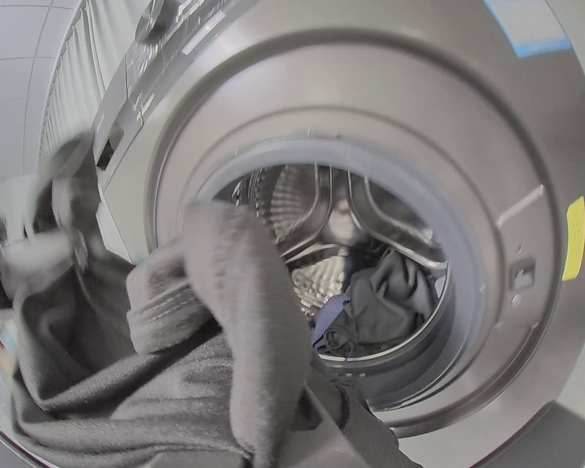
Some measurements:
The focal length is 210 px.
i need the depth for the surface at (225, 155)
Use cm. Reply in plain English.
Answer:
Measured from the camera, the surface at (225, 155) is 17.8 centimeters away.
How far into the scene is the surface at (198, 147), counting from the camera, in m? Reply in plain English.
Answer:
Seen from the camera, the surface at (198, 147) lies at a depth of 0.187 meters.
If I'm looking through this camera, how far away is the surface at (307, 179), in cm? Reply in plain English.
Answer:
The distance from the camera to the surface at (307, 179) is 45.0 centimeters.
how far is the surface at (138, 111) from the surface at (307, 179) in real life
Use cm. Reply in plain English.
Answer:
The Euclidean distance from the surface at (307, 179) to the surface at (138, 111) measures 33.6 centimeters.
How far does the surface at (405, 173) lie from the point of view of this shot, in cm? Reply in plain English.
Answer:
From the viewpoint of this photo, the surface at (405, 173) is 12.9 centimeters away.
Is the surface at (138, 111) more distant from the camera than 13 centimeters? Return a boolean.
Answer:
true
